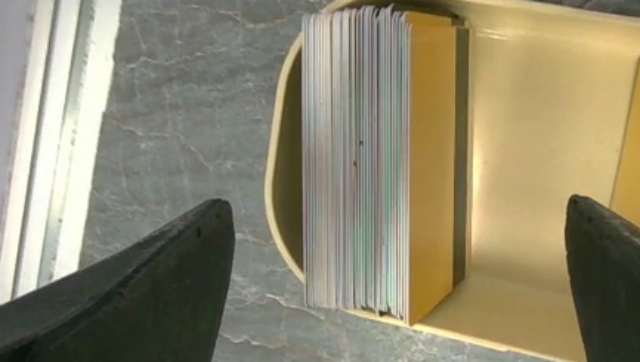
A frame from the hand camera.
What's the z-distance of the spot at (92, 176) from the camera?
roughly 28 cm
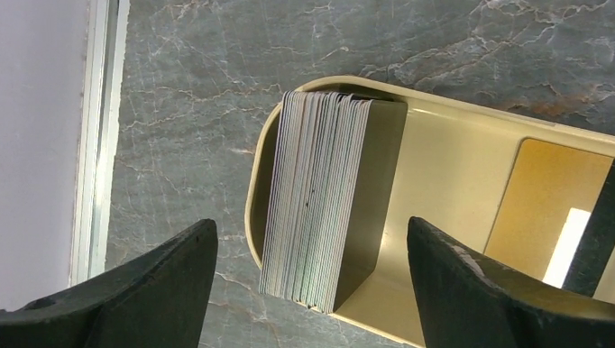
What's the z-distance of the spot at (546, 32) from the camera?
roughly 16 cm
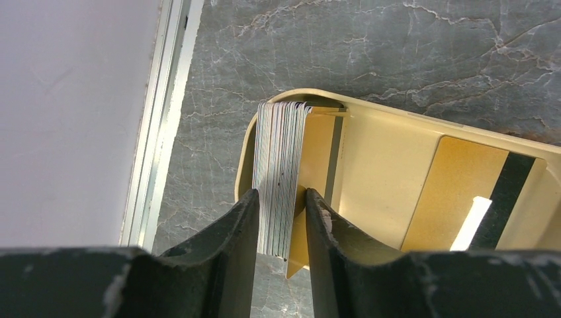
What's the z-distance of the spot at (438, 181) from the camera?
roughly 17 cm
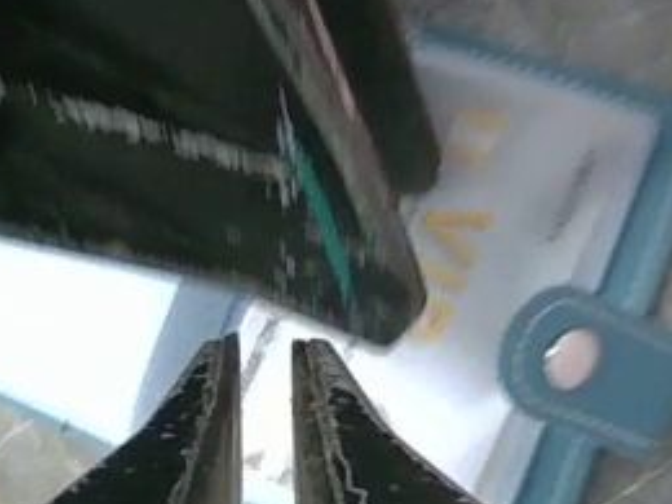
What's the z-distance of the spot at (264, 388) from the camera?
roughly 22 cm
